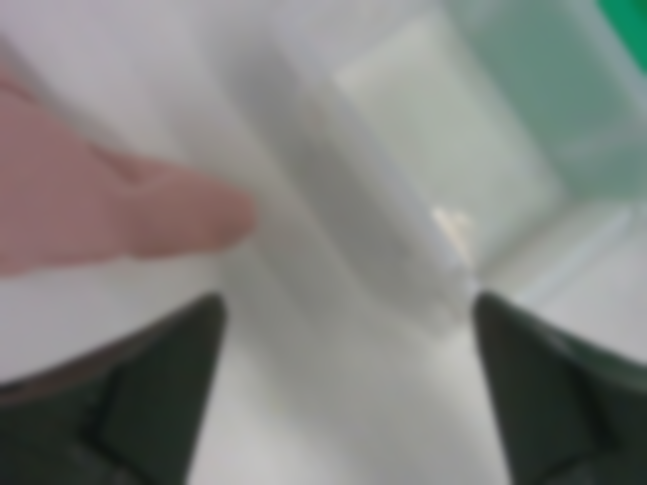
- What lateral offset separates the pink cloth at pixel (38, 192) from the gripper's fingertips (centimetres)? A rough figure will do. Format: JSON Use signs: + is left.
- {"left_cm": 13}
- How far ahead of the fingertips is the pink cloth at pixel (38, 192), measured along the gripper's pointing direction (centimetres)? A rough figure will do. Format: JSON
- {"value_cm": 5}
